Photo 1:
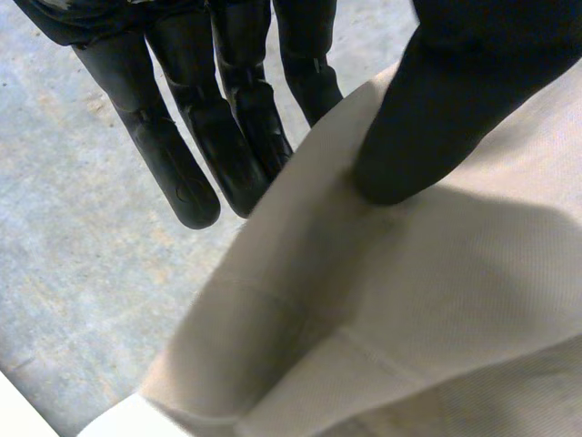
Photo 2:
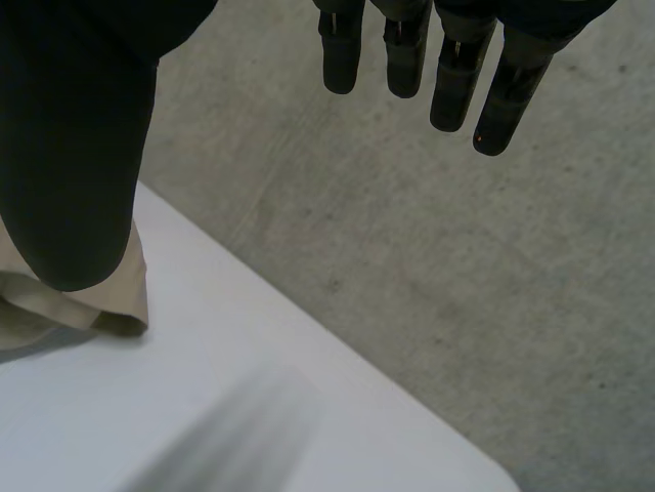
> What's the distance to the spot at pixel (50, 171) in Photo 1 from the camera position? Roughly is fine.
51 centimeters
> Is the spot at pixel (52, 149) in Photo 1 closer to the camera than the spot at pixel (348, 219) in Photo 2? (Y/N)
Y
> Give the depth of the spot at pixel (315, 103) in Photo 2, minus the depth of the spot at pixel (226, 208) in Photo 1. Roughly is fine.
11 centimeters
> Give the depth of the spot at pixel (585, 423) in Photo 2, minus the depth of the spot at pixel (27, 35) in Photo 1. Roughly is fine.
15 centimeters
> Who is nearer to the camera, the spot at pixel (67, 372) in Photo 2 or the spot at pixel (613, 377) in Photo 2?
the spot at pixel (67, 372) in Photo 2
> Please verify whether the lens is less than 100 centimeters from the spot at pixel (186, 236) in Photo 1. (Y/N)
Y
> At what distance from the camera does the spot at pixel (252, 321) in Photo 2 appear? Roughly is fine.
61 centimeters
